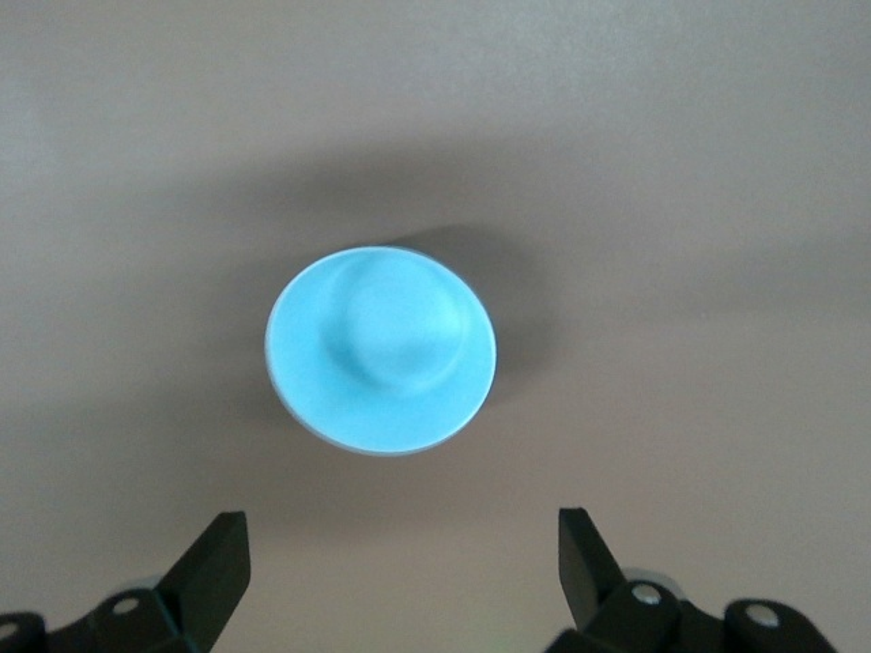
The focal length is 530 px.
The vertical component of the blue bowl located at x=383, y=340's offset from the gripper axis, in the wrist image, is 33 mm up.
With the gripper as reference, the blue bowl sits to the left.
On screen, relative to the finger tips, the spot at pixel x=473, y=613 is lower.
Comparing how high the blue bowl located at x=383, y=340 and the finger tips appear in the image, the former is higher.
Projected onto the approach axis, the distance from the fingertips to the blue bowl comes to 171 mm.
